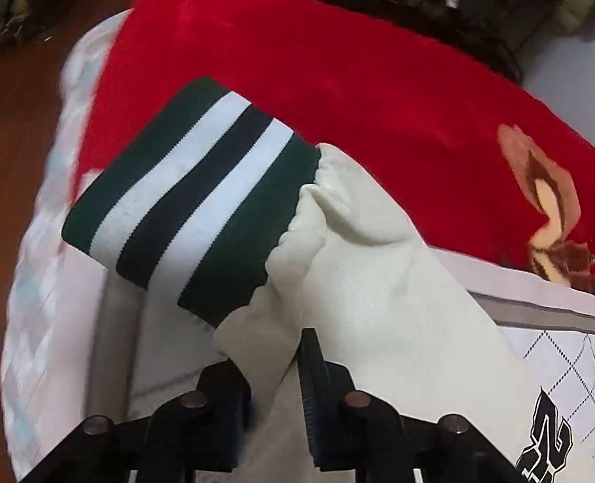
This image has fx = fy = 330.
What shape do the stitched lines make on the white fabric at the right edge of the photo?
They cross to form diamonds.
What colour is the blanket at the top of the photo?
Bright red
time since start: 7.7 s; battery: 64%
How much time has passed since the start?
7.7 s
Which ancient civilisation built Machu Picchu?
The Inca
From the camera, how far is the spot at (47, 141)? No need to be exact.
About 548 mm
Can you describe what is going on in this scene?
A dark two-fingered gripper is at a cream garment with a ribbed, striped band at its end. The garment lies on a soft surface with light patterned bedding and a bright red blanket behind it.
